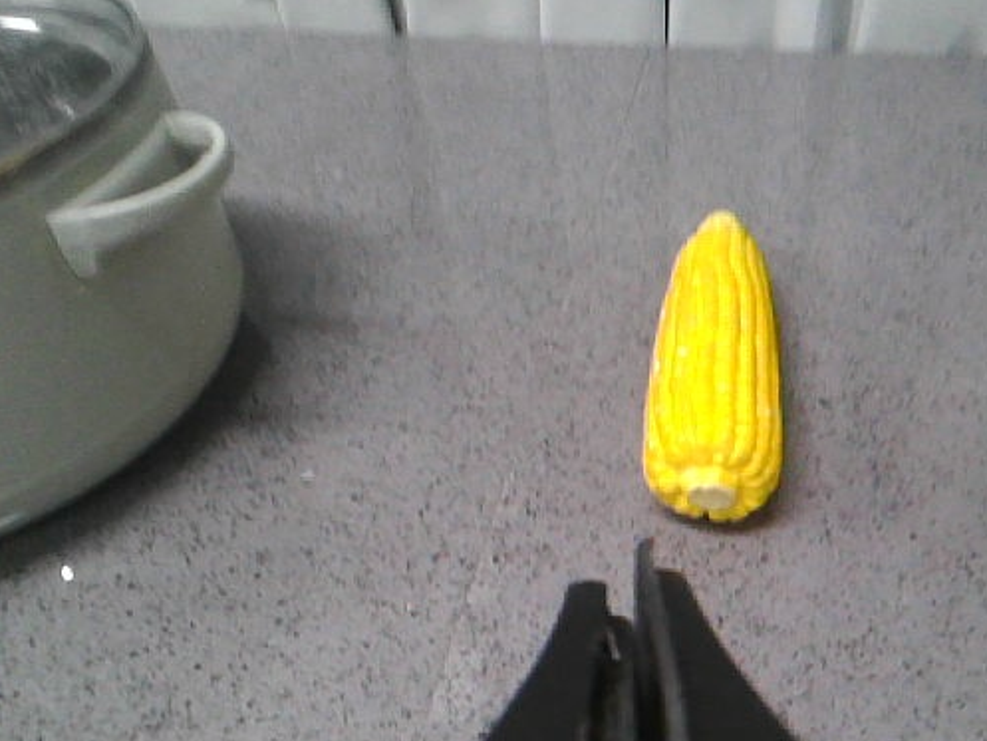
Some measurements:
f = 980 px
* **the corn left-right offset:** Right 32 mm.
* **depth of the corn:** 351 mm.
